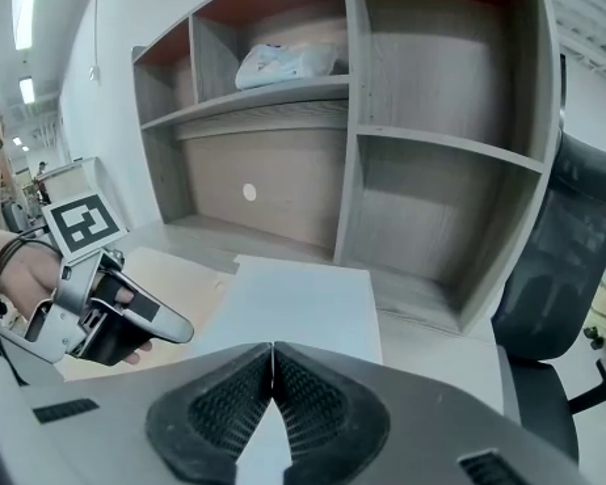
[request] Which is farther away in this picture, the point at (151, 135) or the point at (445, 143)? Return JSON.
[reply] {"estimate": "point at (151, 135)"}
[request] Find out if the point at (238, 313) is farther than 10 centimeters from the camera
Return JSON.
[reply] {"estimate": true}
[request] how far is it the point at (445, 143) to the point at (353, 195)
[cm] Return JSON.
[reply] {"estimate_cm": 14}
